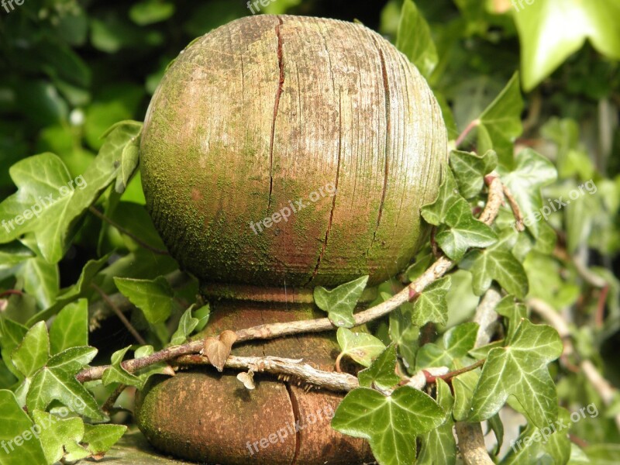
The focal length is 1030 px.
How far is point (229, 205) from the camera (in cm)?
32.7
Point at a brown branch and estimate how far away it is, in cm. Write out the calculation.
Position in the image: (315, 323)
Edges: (80, 379), (498, 211)
Apparent size = sqrt((498 - 80)**2 + (379 - 211)**2) = 450 px
Physical size ~ 15.1 cm
Distance from the camera = focal length * physical size / apparent size = 1030 * 15.1 / 450 = 34.6 cm
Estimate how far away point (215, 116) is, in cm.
32.6
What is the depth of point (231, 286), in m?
0.348
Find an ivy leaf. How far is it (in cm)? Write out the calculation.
Position in the image: (520, 376)
Edges: (479, 421), (552, 328)
Apparent size = sqrt((552 - 479)**2 + (421 - 328)**2) = 118 px
Physical size ~ 3.9 cm
Distance from the camera = focal length * physical size / apparent size = 1030 * 3.9 / 118 = 34.0 cm
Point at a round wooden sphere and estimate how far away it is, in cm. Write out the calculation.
Position in the image: (291, 154)
Edges: (142, 159), (445, 147)
Apparent size = sqrt((445 - 142)**2 + (159 - 147)**2) = 303 px
Physical size ~ 9.8 cm
Distance from the camera = focal length * physical size / apparent size = 1030 * 9.8 / 303 = 33.3 cm
